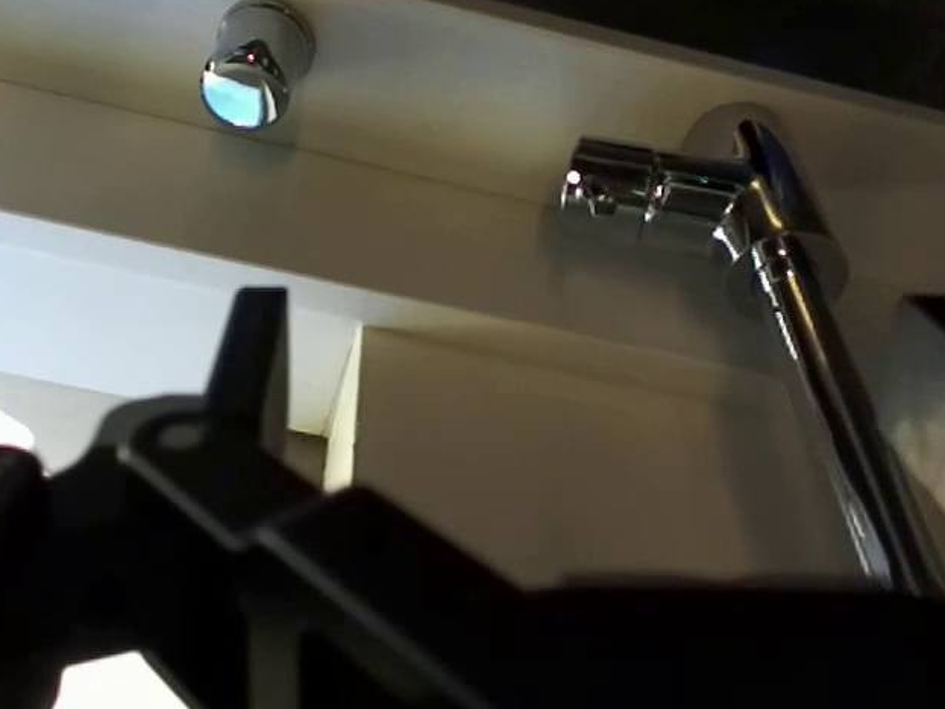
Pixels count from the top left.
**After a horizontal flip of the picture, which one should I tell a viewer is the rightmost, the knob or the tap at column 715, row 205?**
the knob

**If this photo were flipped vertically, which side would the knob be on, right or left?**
left

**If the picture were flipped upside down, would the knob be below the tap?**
yes

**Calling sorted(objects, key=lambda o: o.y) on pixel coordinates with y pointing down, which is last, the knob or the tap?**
the tap

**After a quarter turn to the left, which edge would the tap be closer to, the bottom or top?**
top

